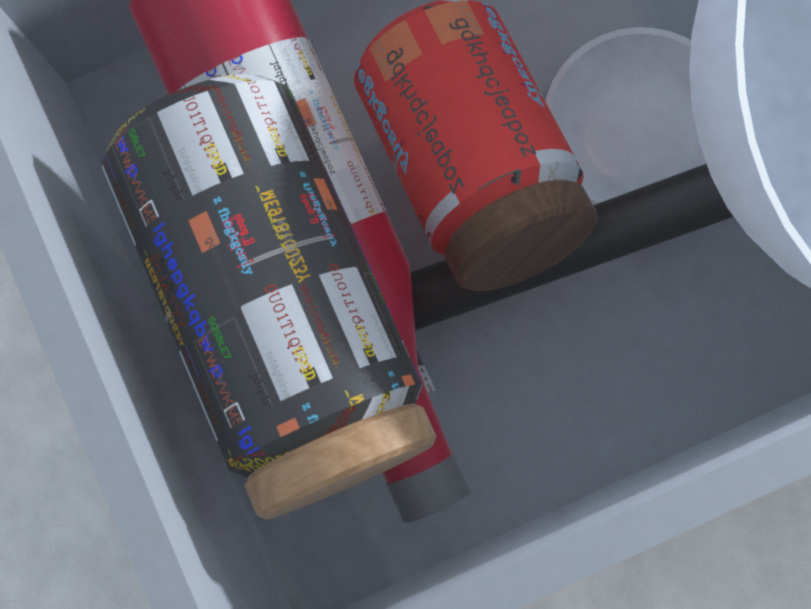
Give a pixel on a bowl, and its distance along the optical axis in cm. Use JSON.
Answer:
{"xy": [627, 110], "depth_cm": 65.6}

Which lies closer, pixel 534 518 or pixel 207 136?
pixel 207 136

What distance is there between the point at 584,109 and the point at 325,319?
0.24m

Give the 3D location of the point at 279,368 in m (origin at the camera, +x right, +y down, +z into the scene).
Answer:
(-0.040, 0.020, 0.454)

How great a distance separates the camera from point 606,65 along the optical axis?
2.145ft

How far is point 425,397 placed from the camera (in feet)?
1.84

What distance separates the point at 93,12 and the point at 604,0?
0.776 ft

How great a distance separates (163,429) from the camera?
501 millimetres

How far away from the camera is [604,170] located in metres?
0.65

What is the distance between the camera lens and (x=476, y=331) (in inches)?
25.49

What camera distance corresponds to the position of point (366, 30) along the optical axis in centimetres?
66.8

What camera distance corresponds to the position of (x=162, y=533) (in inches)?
16.63

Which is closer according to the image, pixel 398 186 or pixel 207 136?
pixel 207 136

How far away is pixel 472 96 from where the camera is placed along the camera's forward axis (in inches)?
21.46

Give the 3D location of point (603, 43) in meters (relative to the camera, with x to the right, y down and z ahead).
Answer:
(0.090, -0.119, 0.645)

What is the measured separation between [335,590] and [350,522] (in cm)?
3.0

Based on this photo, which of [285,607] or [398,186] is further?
[398,186]

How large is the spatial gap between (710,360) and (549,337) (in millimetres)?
74
